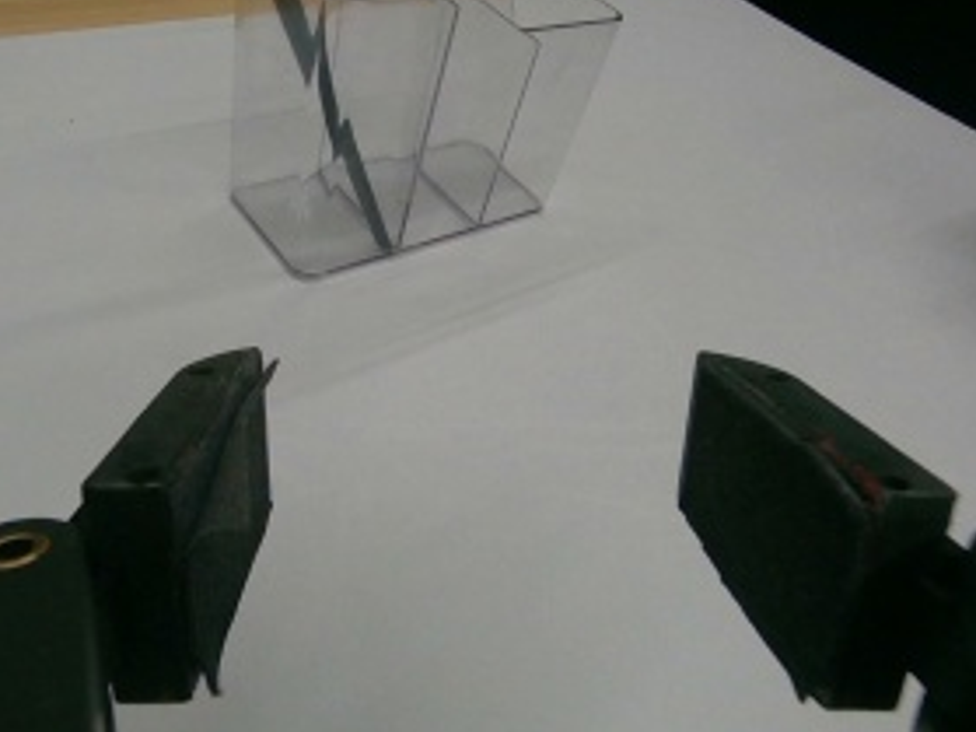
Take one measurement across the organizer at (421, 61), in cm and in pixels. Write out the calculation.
Real size ~ 13.0 cm
Edges: (236, 113), (578, 113)
Size in the image = 578 - 236 = 342 px
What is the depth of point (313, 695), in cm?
17.5
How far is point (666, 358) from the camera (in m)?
0.29
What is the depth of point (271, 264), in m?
0.28
